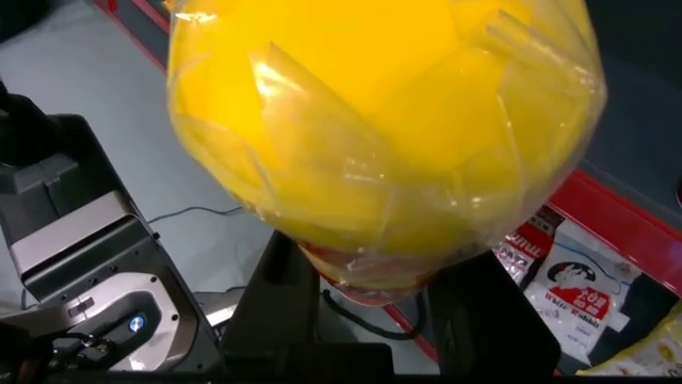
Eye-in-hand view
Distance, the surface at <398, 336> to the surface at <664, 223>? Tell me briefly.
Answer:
Roughly 88.9 cm.
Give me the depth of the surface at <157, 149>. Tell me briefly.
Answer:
The surface at <157, 149> sits about 151.6 cm away.
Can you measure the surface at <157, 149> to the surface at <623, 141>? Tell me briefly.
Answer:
My estimate is 159.9 cm.
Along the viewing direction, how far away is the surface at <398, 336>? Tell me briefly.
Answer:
I'd say 104.8 cm.
